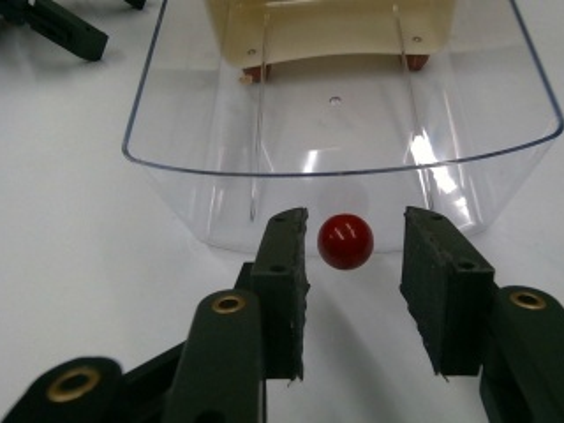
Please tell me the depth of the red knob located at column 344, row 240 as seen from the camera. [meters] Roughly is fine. 0.11 m.
